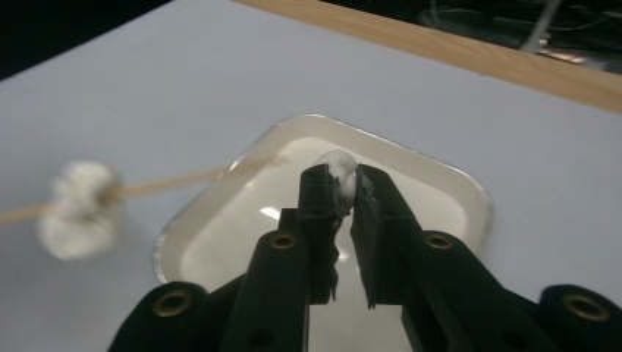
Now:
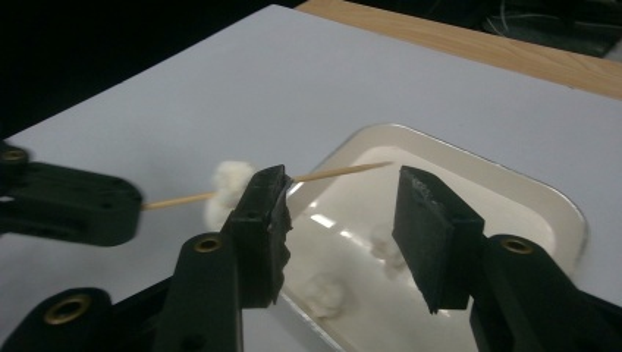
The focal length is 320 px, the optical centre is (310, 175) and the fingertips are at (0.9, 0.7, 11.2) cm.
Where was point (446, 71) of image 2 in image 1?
[370, 59]
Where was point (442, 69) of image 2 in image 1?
[365, 58]
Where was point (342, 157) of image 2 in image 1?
[262, 150]
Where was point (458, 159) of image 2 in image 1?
[377, 147]
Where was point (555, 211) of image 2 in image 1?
[465, 194]
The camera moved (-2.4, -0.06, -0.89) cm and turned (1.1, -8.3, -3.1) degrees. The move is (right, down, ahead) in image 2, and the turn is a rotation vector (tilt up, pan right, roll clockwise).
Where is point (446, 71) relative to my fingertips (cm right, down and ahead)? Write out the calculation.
Same point in image 1: (370, 59)
Lens distortion: small
Corrected for the turn = (370, 59) rotated by (-1.1, 8.3, 3.1) degrees = (425, 66)
Parallax in x = 425 − 446 = -21 px
Pixels from centre = 425 − 310 = 115 px
Depth = (focal length × move right − pixels from centre × move ahead) / parallax = (320 × (-2.4) − 115 × (-0.89)) / (-21) = (-768 − (-102.35)) / (-21) = -665.65 / (-21) = 31.7 cm
Right of the camera ≈ 13.6 cm
Down from the camera ≈ -10.4 cm
Offset = (right, down, depth) − fingertips = (13.6, -10.4, 31.7) − (0.9, 0.7, 11.2) = (12.7, -11.1, 20.5) cm
Between the fingers? no
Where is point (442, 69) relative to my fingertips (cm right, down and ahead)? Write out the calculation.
Same point in image 1: (365, 58)
Lens distortion: small
Corrected for the turn = (365, 58) rotated by (-1.1, 8.3, 3.1) degrees = (420, 65)
Parallax in x = 420 − 442 = -22 px
Pixels from centre = 420 − 310 = 110 px
Depth = (focal length × move right − pixels from centre × move ahead) / parallax = (320 × (-2.4) − 110 × (-0.89)) / (-22) = (-768 − (-97.9)) / (-22) = -670.1 / (-22) = 30.5 cm
Right of the camera ≈ 12.7 cm
Down from the camera ≈ -10.2 cm
Offset = (right, down, depth) − fingertips = (12.7, -10.2, 30.5) − (0.9, 0.7, 11.2) = (11.8, -10.9, 19.3) cm
Between the fingers? no
